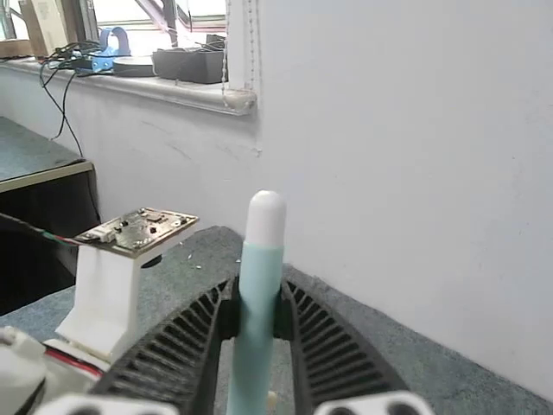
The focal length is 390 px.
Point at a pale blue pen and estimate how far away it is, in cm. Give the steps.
Pixel: (262, 243)
Edge pixels: (241, 302), (274, 305)
Size in the image = sqrt((274 - 241)^2 + (305 - 302)^2) = 33 px
Physical size ≈ 1.0 cm
Depth = focal length * physical size / size in the image = 390 * 1.0 / 33 = 11.8 cm
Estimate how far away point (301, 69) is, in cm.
53.5
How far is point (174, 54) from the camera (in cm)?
72.8
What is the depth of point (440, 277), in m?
0.48
